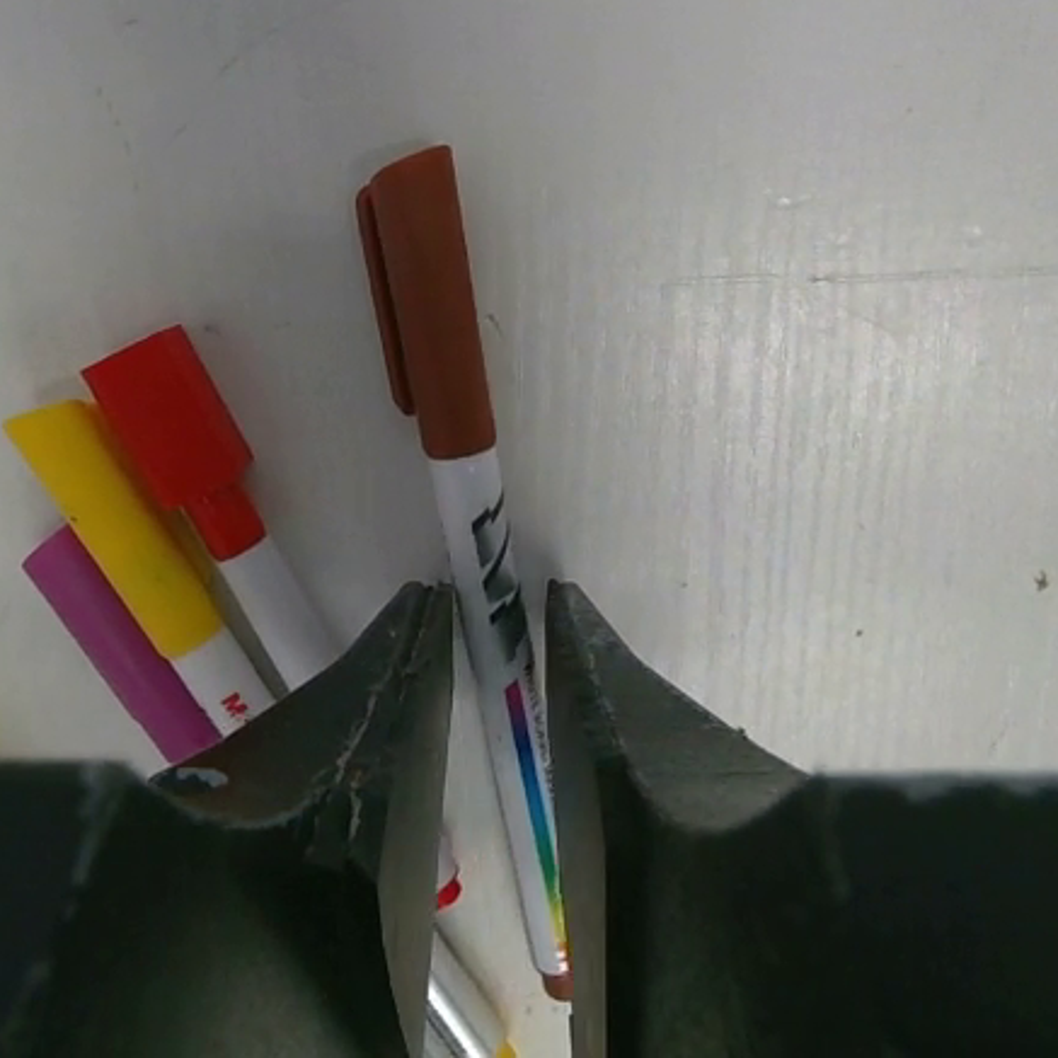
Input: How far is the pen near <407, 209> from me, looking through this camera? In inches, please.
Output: 4.9 inches
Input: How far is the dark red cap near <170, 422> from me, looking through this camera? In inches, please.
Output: 5.3 inches
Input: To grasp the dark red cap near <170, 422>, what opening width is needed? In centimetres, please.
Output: 1.5 centimetres
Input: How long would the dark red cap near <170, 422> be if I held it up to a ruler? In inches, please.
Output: 1.3 inches
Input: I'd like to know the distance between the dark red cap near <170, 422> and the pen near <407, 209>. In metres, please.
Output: 0.045 metres
